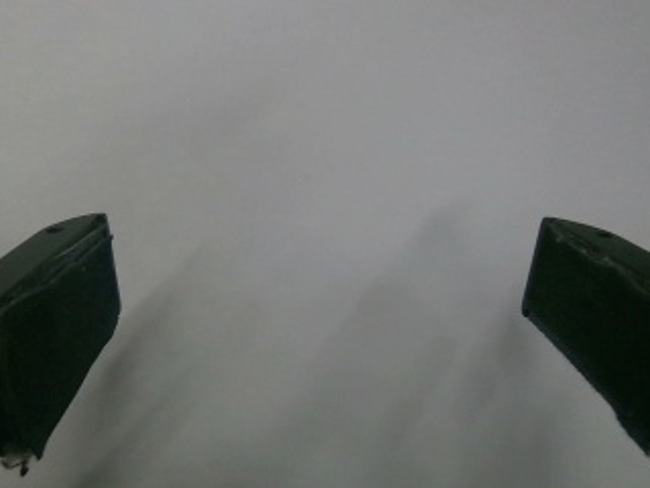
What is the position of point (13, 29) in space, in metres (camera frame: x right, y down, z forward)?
(-0.108, -0.075, 0.144)

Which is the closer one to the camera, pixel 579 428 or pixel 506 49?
pixel 579 428

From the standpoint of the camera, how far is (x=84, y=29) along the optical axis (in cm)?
14.8

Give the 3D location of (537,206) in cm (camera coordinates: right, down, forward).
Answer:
(6.4, -1.1, 13.8)

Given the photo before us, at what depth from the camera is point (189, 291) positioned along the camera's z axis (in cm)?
11.3

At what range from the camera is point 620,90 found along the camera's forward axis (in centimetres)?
16.4

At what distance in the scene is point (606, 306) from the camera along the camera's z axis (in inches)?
3.08

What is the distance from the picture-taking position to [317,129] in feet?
0.461

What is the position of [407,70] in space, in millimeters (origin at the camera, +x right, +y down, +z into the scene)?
(28, -61, 157)

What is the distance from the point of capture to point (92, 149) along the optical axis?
12.8 cm

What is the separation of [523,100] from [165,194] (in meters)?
0.124

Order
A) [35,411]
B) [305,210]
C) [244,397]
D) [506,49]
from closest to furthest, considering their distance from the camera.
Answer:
1. [35,411]
2. [244,397]
3. [305,210]
4. [506,49]

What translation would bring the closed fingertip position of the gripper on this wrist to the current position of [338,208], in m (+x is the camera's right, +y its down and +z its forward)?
(0.007, -0.006, 0.021)

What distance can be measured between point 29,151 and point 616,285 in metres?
0.149

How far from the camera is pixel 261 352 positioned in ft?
0.357

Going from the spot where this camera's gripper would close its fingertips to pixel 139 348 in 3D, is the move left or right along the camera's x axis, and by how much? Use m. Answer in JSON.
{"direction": "left", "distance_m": 0.043}

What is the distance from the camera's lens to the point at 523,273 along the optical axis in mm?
127

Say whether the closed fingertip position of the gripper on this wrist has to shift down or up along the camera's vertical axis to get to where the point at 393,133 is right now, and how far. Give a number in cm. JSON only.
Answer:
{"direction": "up", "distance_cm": 3.1}

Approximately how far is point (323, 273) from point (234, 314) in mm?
26

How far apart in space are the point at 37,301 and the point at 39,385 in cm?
1.3

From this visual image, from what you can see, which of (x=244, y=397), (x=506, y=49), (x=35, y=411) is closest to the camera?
(x=35, y=411)

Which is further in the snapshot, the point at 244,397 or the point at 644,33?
the point at 644,33

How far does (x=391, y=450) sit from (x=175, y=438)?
0.164 feet

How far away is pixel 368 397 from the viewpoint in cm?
10.8

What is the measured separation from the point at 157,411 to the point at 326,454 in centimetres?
4.0

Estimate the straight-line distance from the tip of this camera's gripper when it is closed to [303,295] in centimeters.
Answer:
2.0

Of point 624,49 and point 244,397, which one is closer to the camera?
point 244,397
